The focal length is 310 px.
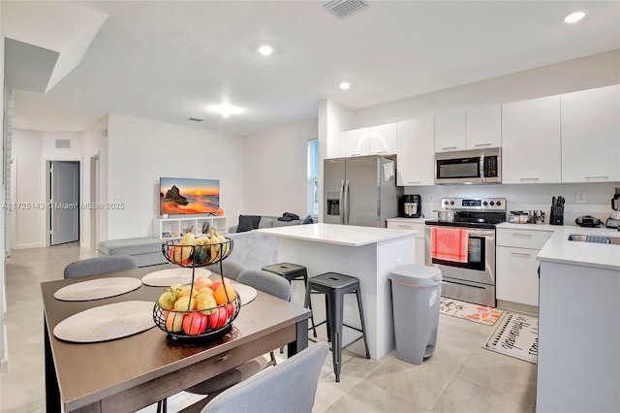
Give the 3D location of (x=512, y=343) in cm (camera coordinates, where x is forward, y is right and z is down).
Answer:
(259, 171, 115)

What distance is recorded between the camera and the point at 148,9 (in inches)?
97.1

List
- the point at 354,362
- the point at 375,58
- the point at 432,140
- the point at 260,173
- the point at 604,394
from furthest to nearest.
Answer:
the point at 260,173 → the point at 432,140 → the point at 375,58 → the point at 354,362 → the point at 604,394

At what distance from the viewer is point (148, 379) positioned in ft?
2.72

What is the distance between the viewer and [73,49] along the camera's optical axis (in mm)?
2830

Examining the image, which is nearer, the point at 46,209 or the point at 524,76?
the point at 524,76

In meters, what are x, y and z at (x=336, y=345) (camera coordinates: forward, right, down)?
(2.07, 0.18, 0.93)

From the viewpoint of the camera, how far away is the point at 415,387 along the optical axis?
79.0 inches

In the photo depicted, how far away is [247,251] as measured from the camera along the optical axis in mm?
3980

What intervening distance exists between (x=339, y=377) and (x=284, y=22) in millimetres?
2821

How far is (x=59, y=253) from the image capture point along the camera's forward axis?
6.65 m

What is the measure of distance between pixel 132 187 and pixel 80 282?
461cm

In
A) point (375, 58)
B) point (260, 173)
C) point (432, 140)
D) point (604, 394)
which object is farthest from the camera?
point (260, 173)

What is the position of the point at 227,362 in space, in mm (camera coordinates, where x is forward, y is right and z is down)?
(1018, -274, 514)

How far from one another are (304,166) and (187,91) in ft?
8.16

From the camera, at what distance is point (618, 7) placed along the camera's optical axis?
8.11 feet

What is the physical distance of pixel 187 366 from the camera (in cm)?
93

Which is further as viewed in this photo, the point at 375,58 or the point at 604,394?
the point at 375,58

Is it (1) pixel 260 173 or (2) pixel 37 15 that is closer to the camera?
(2) pixel 37 15

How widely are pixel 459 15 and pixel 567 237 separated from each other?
198 centimetres

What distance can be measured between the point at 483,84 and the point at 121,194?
603cm

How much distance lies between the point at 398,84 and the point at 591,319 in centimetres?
340

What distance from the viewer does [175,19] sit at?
261cm
